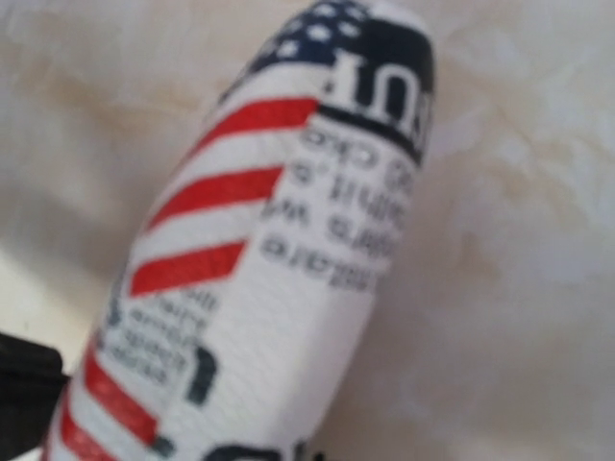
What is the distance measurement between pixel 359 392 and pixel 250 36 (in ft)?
0.286

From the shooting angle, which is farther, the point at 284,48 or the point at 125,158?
the point at 125,158

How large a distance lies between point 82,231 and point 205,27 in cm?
6.1

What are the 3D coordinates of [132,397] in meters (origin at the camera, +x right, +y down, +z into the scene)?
(-0.018, 0.018, 0.049)

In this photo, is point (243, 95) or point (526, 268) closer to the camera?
point (243, 95)

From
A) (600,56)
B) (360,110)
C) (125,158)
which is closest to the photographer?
(360,110)

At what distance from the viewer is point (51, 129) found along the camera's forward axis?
124 millimetres

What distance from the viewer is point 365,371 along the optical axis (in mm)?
105

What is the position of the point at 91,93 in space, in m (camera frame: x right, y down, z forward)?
(-0.056, -0.037, 0.122)

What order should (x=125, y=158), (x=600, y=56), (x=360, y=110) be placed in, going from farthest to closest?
(x=125, y=158) > (x=600, y=56) > (x=360, y=110)

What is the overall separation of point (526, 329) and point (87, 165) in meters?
0.113

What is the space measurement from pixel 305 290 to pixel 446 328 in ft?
0.211

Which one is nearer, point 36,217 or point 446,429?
point 446,429

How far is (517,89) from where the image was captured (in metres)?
0.101

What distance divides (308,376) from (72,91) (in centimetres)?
11.1

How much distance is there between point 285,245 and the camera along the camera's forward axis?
4.7 centimetres

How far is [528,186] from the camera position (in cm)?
10.0

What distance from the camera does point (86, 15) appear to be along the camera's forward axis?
124mm

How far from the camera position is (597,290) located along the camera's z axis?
9.5cm

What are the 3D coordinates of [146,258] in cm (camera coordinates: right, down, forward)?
(-1.7, 0.3, 5.2)

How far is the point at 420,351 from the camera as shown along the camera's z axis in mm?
103

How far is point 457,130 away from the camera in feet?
0.338
